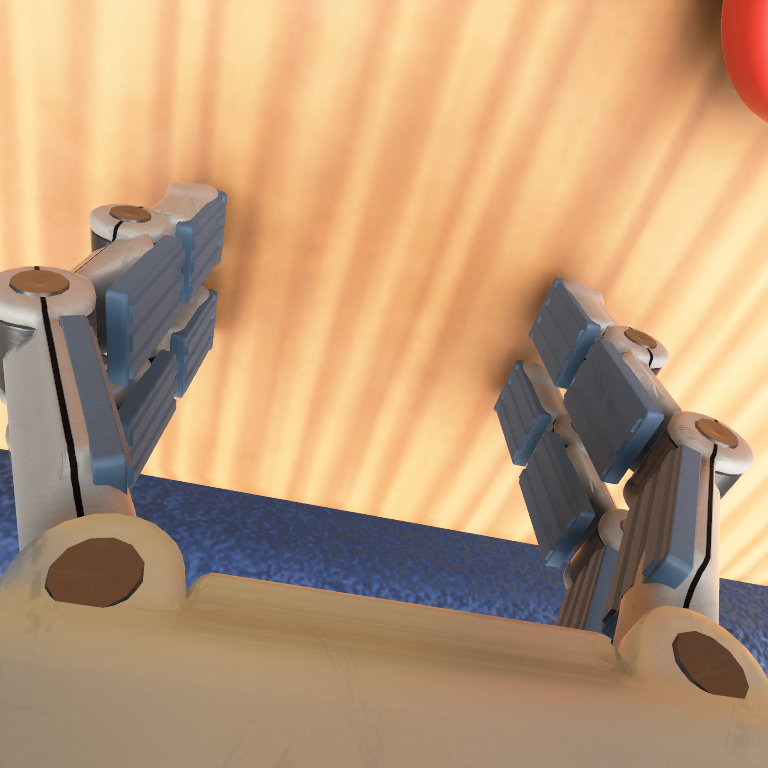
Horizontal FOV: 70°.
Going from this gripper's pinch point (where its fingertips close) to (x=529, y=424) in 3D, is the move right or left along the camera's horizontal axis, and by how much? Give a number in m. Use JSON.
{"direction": "right", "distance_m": 0.042}

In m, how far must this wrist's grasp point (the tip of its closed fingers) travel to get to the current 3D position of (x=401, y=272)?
0.023

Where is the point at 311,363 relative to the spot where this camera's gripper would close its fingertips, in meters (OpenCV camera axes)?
(-0.021, 0.007, 0.028)

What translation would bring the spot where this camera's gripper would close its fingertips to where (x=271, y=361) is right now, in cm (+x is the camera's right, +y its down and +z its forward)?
(-3.4, 0.6, 2.8)

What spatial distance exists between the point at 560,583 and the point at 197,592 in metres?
0.748

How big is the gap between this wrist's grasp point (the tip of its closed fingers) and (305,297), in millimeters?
29

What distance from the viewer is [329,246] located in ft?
0.507

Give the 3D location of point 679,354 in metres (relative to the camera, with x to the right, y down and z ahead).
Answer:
(0.094, -0.009, 0.175)

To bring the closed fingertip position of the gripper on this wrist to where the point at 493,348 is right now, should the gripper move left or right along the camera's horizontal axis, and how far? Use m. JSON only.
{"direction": "right", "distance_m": 0.037}

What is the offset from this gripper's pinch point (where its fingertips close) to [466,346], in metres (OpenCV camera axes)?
(0.028, 0.001, 0.025)

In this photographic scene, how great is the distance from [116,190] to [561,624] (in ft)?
0.493

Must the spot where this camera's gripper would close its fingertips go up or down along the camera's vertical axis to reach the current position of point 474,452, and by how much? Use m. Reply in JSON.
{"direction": "down", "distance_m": 0.038}

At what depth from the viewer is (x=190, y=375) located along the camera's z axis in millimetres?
143

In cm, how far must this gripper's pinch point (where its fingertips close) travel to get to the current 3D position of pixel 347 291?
2.2

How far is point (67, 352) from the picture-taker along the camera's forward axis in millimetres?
74

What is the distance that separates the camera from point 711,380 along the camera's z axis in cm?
18.1

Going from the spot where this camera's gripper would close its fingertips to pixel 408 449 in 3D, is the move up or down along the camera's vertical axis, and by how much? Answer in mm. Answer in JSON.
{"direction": "down", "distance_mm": 37}

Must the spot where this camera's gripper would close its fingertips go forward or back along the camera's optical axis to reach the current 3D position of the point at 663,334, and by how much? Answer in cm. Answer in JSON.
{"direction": "forward", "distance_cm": 2.3}

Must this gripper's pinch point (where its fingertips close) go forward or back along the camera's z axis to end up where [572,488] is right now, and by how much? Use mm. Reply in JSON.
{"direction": "back", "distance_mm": 25}
